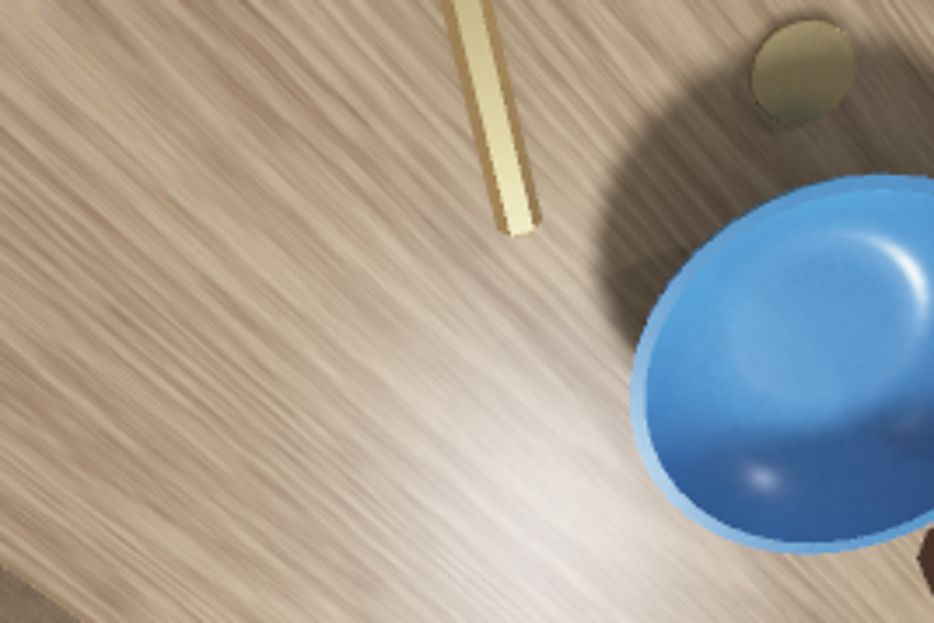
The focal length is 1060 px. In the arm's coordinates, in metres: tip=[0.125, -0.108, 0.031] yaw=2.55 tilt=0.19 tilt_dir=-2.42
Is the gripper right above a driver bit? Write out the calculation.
Driver bit: pixel (470, 19)
Going straight down, the gripper lands at: (396, 125)
Error right in the image ≈ 0.014 m
Error up in the image ≈ 0.023 m
Image right, in the arm's axes = (cos(yaw), sin(yaw)) = (cos(2.55), sin(2.55)) = (-0.830, 0.558)
Image up, in the arm's axes = (-sin(yaw), cos(yaw)) = (-0.558, -0.830)
Move = error right * image right + error up * image up = 0.014 * (-0.830, 0.558) + 0.023 * (-0.558, -0.830) = (-0.024, -0.011) m
New position = tip + move = (0.125, -0.108) + (-0.024, -0.011) = (0.101, -0.119) m
Length of the move = sqrt((-0.024)^2 + (-0.011)^2) = 0.026 m
Lined up (within 0.02 m)? 0.026 >= 0.02, so no
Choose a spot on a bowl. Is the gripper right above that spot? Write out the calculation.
Bowl: pixel (844, 362)
Going straight down, the gripper lands at: (396, 125)
Error right in the image ≈ 0.098 m
Error up in the image ≈ -0.055 m
Image right, in the arm's axes = (cos(yaw), sin(yaw)) = (cos(2.55), sin(2.55)) = (-0.830, 0.558)
Image up, in the arm's axes = (-sin(yaw), cos(yaw)) = (-0.558, -0.830)
Move = error right * image right + error up * image up = 0.098 * (-0.830, 0.558) + (-0.055) * (-0.558, -0.830) = (-0.051, 0.100) m
New position = tip + move = (0.125, -0.108) + (-0.051, 0.100) = (0.074, -0.008) m
Length of the move = sqrt((-0.051)^2 + 0.100^2) = 0.112 m
Lined up (within 0.02 m)? 0.112 >= 0.02, so no
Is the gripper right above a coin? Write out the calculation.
Coin: pixel (802, 71)
Going straight down, the gripper lands at: (396, 125)
Error right in the image ≈ 0.080 m
Error up in the image ≈ 0.010 m
Image right, in the arm's axes = (cos(yaw), sin(yaw)) = (cos(2.55), sin(2.55)) = (-0.830, 0.558)
Image up, in the arm's axes = (-sin(yaw), cos(yaw)) = (-0.558, -0.830)
Move = error right * image right + error up * image up = 0.080 * (-0.830, 0.558) + 0.010 * (-0.558, -0.830) = (-0.072, 0.036) m
New position = tip + move = (0.125, -0.108) + (-0.072, 0.036) = (0.053, -0.072) m
Length of the move = sqrt((-0.072)^2 + 0.036^2) = 0.080 m
Lined up (within 0.02 m)? 0.080 >= 0.02, so no
